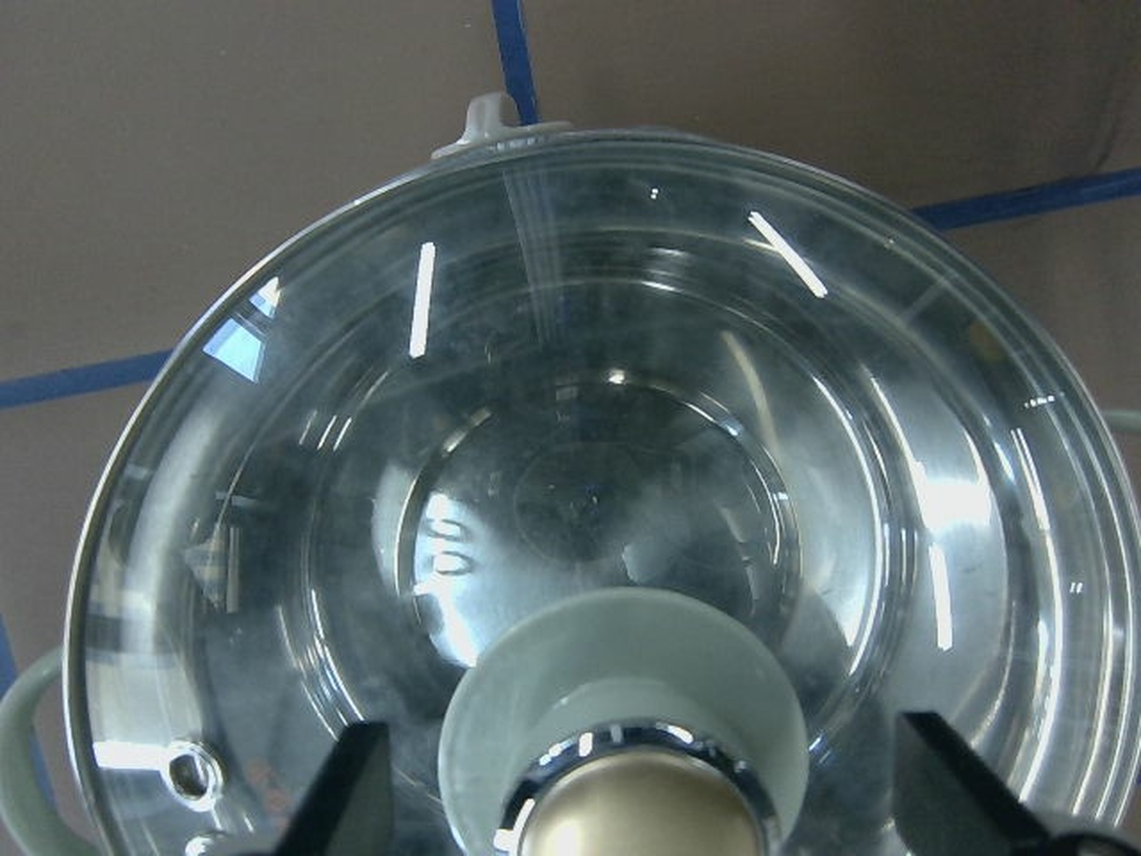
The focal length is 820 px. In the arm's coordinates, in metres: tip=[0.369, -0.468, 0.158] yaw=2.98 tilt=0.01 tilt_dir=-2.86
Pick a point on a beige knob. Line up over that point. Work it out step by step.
Beige knob: at (639, 801)
Spot straight below the gripper: (637, 732)
Offset right in the picture: about -0.003 m
Offset up in the picture: about 0.006 m, ignoring height (the point only appears below the landing spot because of the viewpoint)
Picture right, in the arm's axes = (cos(yaw), sin(yaw)) = (cos(2.98), sin(2.98)) = (-0.987, 0.161)
Picture up, in the arm's axes = (-sin(yaw), cos(yaw)) = (-0.161, -0.987)
Move = offset right * picture right + offset up * picture up = -0.003 * (-0.987, 0.161) + 0.006 * (-0.161, -0.987) = (0.002, -0.006) m
Target = tip + move = (0.369, -0.468) + (0.002, -0.006) = (0.371, -0.474) m
Distance to move = sqrt(0.002^2 + (-0.006)^2) = 0.006 m
Lined up before the move (within 0.02 m)? 0.006 < 0.02, so yes
